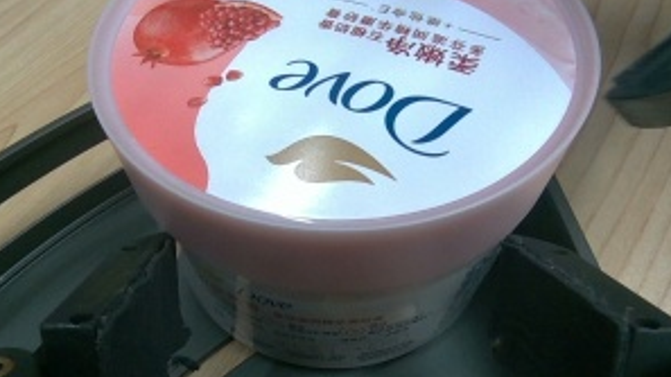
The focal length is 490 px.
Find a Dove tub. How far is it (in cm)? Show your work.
Position in the image: (342, 118)
Edge pixels: (129, 173), (552, 173)
Size in the image = 552 − 129 = 423 px
Physical size ≈ 7.1 cm
Distance = focal length × physical size / size in the image = 490 × 7.1 / 423 = 8.2 cm
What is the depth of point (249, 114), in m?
0.086
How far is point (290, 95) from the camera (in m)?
0.087
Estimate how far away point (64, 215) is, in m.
0.156
